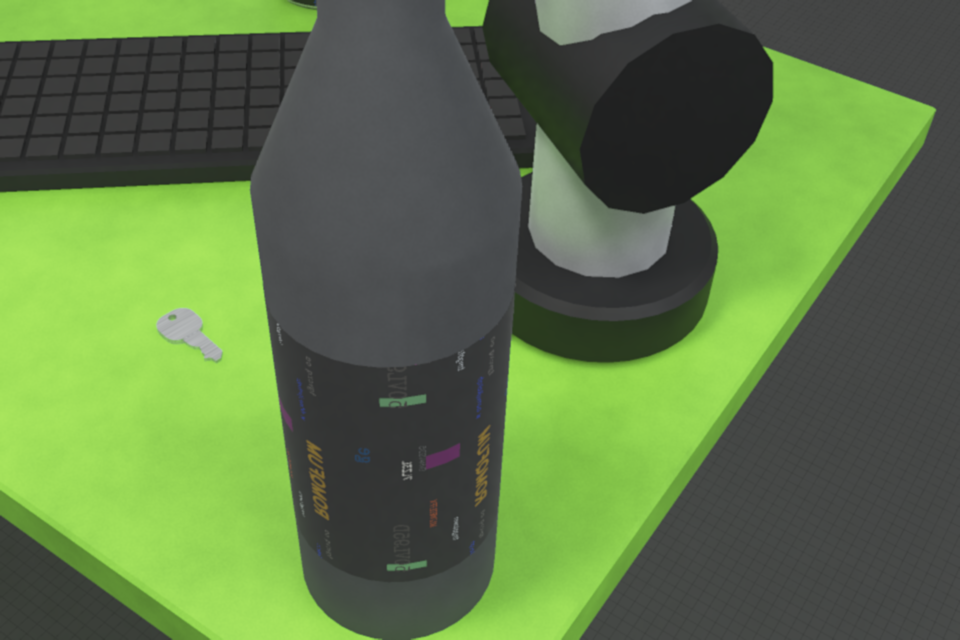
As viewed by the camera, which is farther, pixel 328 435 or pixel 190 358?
pixel 190 358

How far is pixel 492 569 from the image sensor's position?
0.446 metres

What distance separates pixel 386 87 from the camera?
10.98 inches

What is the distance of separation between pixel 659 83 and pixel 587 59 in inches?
1.12

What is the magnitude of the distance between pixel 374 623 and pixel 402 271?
175mm

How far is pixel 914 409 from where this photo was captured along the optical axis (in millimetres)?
1687

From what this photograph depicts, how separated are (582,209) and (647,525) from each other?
0.449 feet

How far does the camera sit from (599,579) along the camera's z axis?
45.0cm

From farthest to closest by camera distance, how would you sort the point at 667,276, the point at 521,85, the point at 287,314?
1. the point at 667,276
2. the point at 521,85
3. the point at 287,314

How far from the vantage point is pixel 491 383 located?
35.2 cm

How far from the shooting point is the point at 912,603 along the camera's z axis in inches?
57.32

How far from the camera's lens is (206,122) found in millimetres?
624

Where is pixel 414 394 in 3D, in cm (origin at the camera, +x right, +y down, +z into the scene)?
(-1.9, 2.1, 33.1)

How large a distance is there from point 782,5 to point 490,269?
2.379 metres

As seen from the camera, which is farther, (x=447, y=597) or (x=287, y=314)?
(x=447, y=597)

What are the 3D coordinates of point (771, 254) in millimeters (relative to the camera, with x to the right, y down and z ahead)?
(149, -33, 588)

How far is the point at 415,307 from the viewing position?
30.7cm

